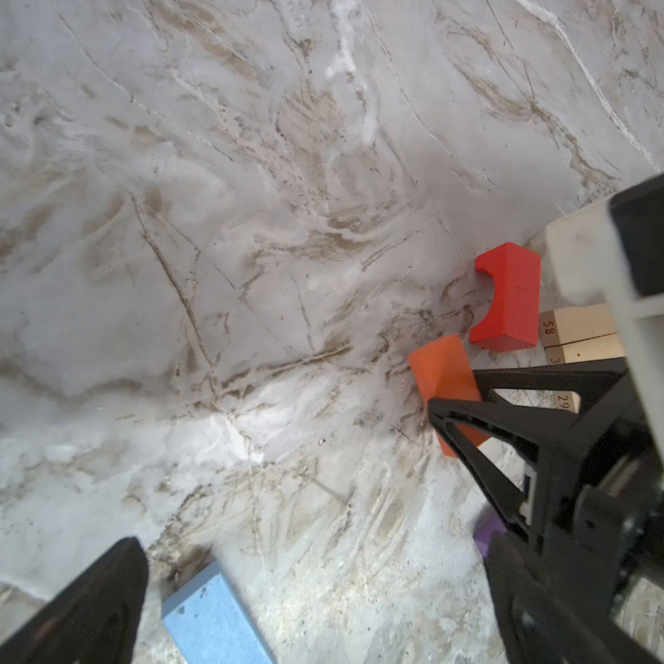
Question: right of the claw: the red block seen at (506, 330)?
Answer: Yes

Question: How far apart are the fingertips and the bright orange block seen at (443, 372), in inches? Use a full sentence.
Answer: Distance from the claw tips to the bright orange block seen at (443, 372) is estimated at 6 inches.

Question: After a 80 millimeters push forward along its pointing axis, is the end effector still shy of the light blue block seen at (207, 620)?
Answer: No

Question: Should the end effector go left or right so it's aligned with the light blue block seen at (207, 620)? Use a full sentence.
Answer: The side of the gripper that the light blue block seen at (207, 620) is on is the left.

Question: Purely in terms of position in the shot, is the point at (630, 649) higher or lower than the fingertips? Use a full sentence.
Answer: The point at (630, 649) is lower in the shot.

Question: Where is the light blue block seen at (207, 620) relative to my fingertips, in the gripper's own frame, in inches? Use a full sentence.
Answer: Measured from the fingertips in the gripper's own frame, the light blue block seen at (207, 620) lies 2 inches to the left, 4 inches down and 2 inches forward.

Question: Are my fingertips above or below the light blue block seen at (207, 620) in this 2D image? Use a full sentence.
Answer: In the 2D image, the fingertips are above the light blue block seen at (207, 620).

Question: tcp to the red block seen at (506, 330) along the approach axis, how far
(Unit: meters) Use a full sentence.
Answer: To be level with the red block seen at (506, 330), the gripper must still advance 0.15 meters.

